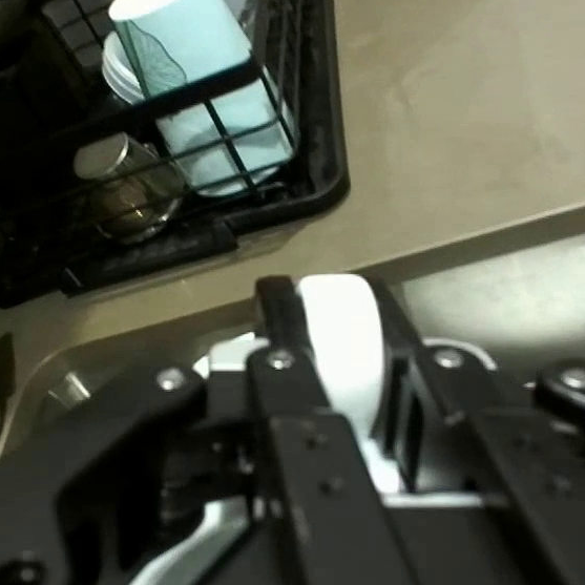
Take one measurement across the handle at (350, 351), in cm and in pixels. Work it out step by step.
True size ≈ 3.4 cm
Endpoints: (332, 274), (370, 432)
Size in the image = √((370 − 332)² + (432 − 274)²) = 163 px
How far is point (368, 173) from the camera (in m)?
0.508
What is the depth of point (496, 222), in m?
0.421
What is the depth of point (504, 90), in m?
0.507
